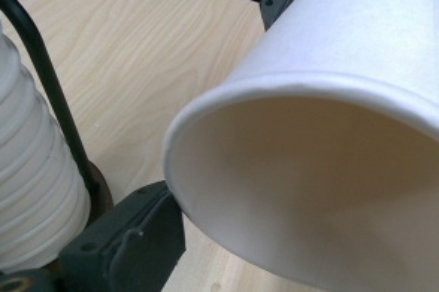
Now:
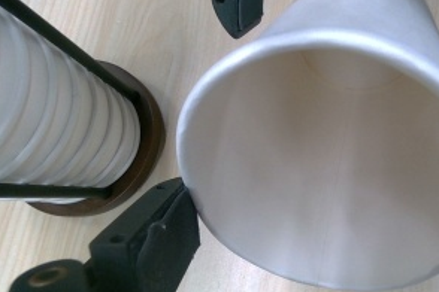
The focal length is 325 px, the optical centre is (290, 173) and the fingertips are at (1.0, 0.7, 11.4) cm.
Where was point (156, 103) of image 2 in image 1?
[111, 199]
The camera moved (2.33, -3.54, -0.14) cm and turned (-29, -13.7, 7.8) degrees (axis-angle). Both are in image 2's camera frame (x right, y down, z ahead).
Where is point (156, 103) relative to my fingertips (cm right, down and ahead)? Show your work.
Same point in image 1: (111, 199)
Lens distortion: small
Corrected for the turn = (111, 199) rotated by (29, 13.7, -7.8) degrees = (188, 51)
Parallax in y = 51 - 103 = -52 px
Pixels from centre = 51 - 173 = -122 px
Depth = (focal length * move down - pixels from centre * move ahead) / parallax = (325 * (-3.54) - (-122) * (-0.14)) / (-52) = (-1150.5 - 17.08) / (-52) = -1167.58 / (-52) = 22.5 cm
Right of the camera = (x - centre x) * depth / focal length = (156 - 290) * 22.5 / 325 = -9.3 cm
Down from the camera = (y - centre y) * depth / focal length = (103 - 173) * 22.5 / 325 = -4.8 cm
From the fingertips = (right, down, depth) - fingertips = (-9.3, -4.8, 22.5) - (1.0, 0.7, 11.4) = (-10.3, -5.5, 11.1) cm
Would closing now pinch that exact spot? no
